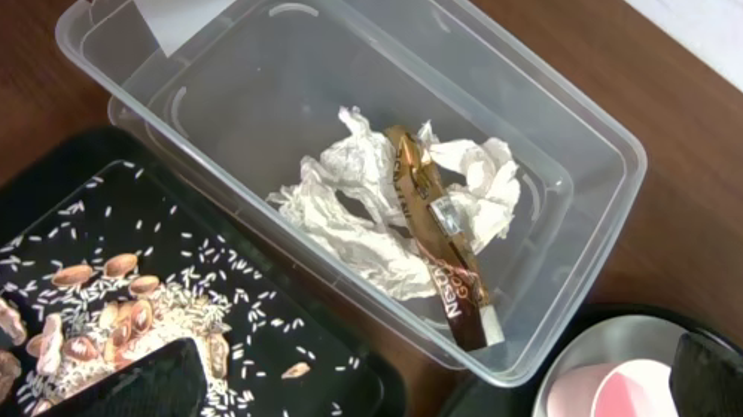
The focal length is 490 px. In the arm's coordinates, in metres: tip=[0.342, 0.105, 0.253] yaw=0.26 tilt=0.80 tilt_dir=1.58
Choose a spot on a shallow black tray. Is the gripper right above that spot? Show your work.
Shallow black tray: at (101, 173)
Where the gripper would land: (348, 350)
Gap right in the picture ≈ -0.175 m
Gap up in the picture ≈ 0.114 m
Picture right, in the arm's axes = (cos(yaw), sin(yaw)) = (cos(0.26), sin(0.26)) = (0.966, 0.257)
Picture up, in the arm's axes = (-sin(yaw), cos(yaw)) = (-0.257, 0.966)
Move = gap right * picture right + gap up * picture up = -0.175 * (0.966, 0.257) + 0.114 * (-0.257, 0.966) = (-0.198, 0.065) m
New position = tip + move = (0.342, 0.105) + (-0.198, 0.065) = (0.144, 0.170) m
Length of the move = sqrt((-0.198)^2 + 0.065^2) = 0.208 m
Lined up (within 0.02 m)? 0.208 >= 0.02, so no
